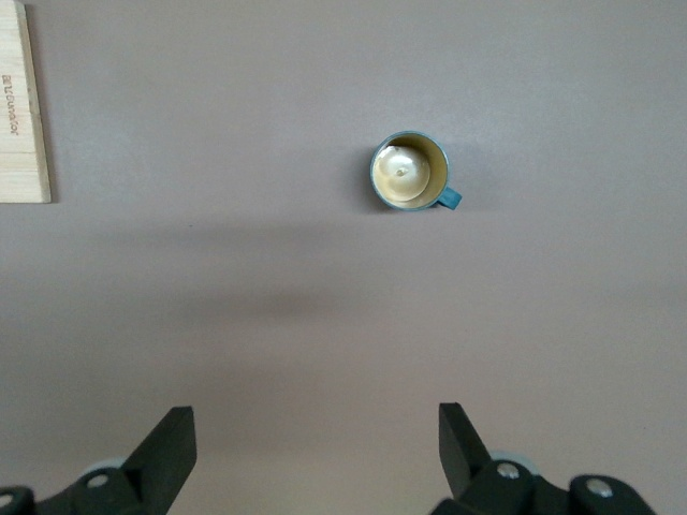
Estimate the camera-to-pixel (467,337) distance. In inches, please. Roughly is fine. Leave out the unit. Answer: 22
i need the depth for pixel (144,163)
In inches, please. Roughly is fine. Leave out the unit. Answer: 21
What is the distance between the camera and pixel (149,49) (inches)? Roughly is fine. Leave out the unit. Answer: 20
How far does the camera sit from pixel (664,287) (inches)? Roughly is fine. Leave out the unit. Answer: 21
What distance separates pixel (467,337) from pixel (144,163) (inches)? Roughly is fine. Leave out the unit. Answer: 19
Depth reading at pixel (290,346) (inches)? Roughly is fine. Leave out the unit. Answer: 23
